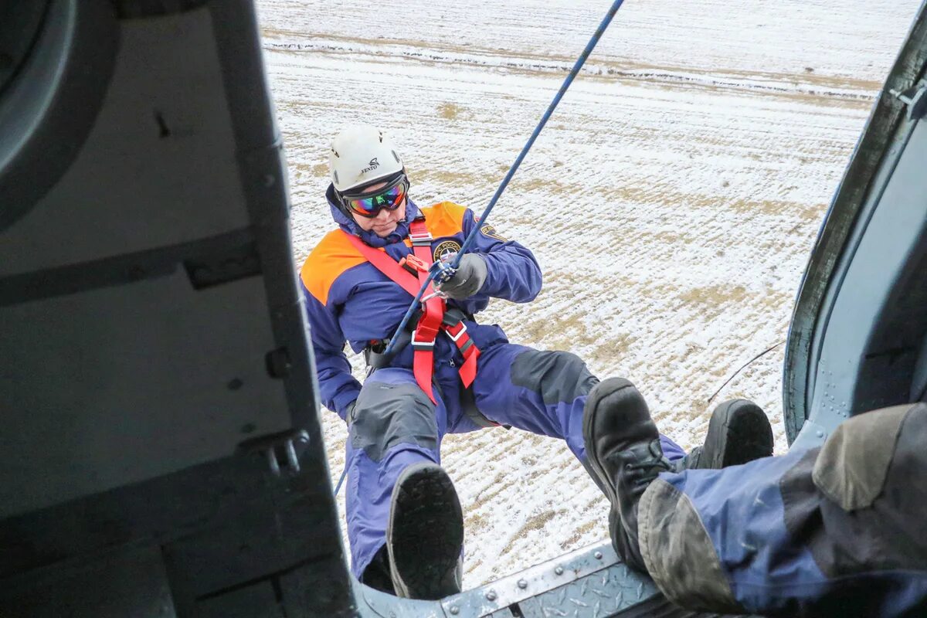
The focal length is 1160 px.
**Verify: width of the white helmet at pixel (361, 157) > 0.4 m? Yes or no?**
No.

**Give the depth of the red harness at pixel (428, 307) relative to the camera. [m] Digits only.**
3.5

